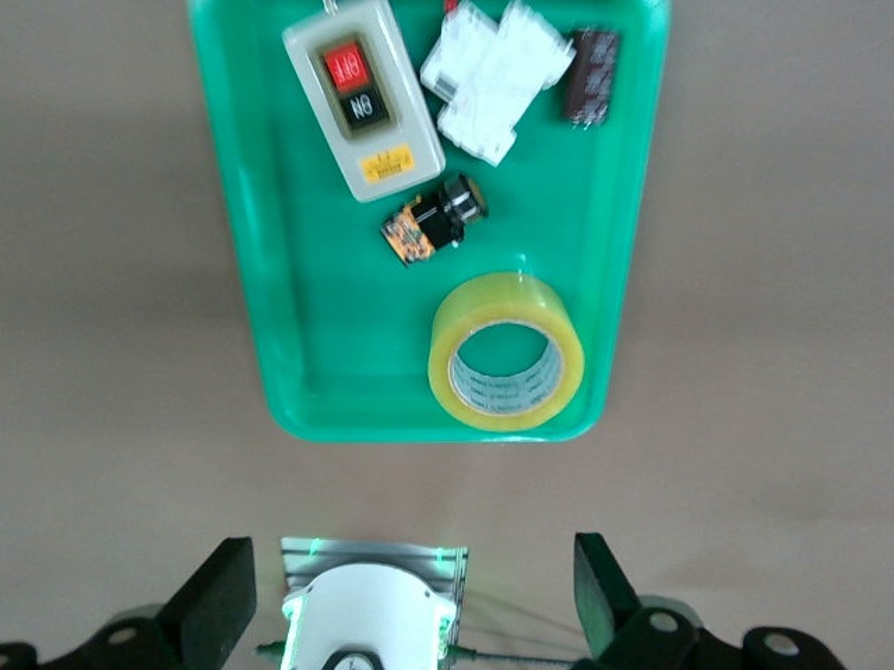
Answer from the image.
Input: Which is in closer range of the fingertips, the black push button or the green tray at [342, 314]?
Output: the black push button
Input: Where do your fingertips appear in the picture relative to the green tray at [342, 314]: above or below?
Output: below
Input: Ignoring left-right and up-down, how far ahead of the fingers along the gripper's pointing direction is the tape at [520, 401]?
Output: 10 inches
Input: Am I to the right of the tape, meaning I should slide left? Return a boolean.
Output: false
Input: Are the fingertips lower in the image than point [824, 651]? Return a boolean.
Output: false
